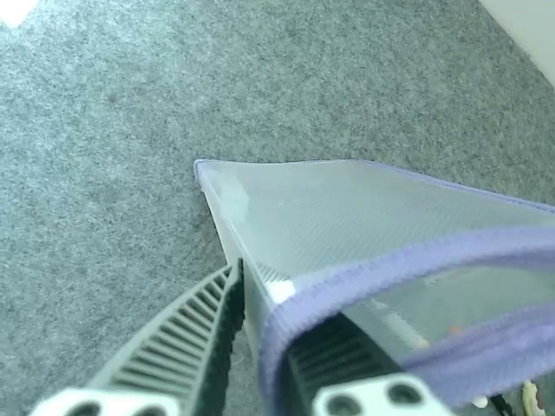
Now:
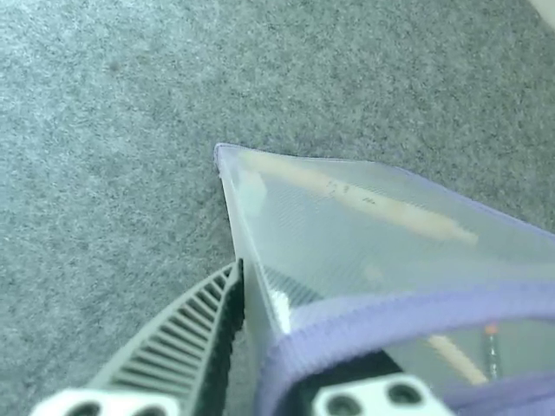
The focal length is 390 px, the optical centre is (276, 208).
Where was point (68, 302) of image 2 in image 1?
[67, 328]
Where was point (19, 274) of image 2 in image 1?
[18, 300]
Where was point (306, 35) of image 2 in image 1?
[294, 64]
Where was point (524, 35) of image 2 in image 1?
[500, 60]
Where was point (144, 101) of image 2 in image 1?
[141, 130]
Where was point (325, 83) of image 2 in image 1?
[313, 109]
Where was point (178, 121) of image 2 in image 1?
[173, 148]
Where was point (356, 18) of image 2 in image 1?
[341, 48]
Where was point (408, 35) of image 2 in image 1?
[391, 63]
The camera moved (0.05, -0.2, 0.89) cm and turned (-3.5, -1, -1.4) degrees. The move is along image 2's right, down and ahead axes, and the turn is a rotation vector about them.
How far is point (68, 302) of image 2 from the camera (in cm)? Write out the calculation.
In image 1: (67, 328)
Lens distortion: small
With the camera's turn undone = (67, 328) rotated by (3.5, 1, 1.4) degrees = (76, 297)
Shift in x = 76 − 68 = 8 px, too small to triangulate
Estimated depth ≈ 23.6 cm
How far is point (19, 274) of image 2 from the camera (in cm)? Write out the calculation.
In image 1: (18, 300)
Lens distortion: small
With the camera's turn undone = (18, 300) rotated by (3.5, 1, 1.4) degrees = (29, 268)
Shift in x = 29 − 19 = 10 px
Pixels from centre = 29 − 276 = -247 px
Depth = (focal length × move right − pixels from centre × move ahead) / shift = (390 × 0.05 − (-247) × 0.89) / 10 = (19.5 − (-219.83)) / 10 = 239.33 / 10 = 23.9 cm
